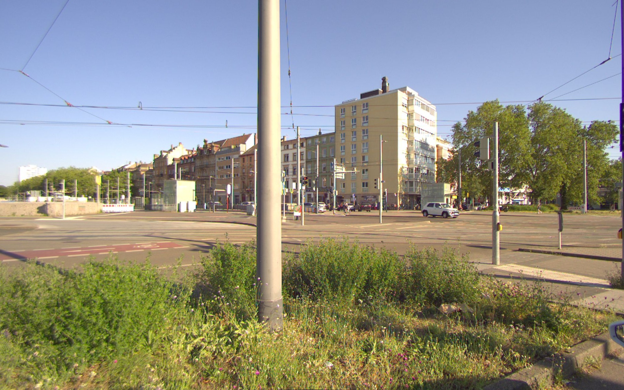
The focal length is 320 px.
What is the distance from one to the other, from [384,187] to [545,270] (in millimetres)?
45957

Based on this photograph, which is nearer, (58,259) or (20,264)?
(20,264)

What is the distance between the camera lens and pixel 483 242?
11.6 meters

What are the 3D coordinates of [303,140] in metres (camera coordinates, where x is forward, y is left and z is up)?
(79.61, 2.73, 13.64)

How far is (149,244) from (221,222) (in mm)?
10495

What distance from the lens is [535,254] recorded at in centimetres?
910

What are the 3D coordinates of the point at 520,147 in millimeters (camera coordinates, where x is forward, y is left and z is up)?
(54012, -34752, 8143)

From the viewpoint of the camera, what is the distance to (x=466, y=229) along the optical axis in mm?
16960

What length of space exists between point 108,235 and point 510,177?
77.2 meters

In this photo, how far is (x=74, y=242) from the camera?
11215 mm

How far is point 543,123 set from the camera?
58.2 metres

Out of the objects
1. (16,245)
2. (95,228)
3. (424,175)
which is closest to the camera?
(16,245)

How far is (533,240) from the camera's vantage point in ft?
40.7

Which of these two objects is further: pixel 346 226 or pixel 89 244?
pixel 346 226

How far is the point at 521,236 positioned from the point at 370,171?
2109 inches

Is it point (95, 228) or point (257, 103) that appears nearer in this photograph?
point (257, 103)

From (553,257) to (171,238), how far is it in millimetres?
12726

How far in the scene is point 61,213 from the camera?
29.4m

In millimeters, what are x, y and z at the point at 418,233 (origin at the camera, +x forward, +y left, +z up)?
(14620, -4732, -1593)

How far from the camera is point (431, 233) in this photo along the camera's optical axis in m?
14.6

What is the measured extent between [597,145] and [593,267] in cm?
7193

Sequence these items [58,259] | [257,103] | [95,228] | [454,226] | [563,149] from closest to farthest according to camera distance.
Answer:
[257,103] < [58,259] < [95,228] < [454,226] < [563,149]

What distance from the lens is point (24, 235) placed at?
1336 cm
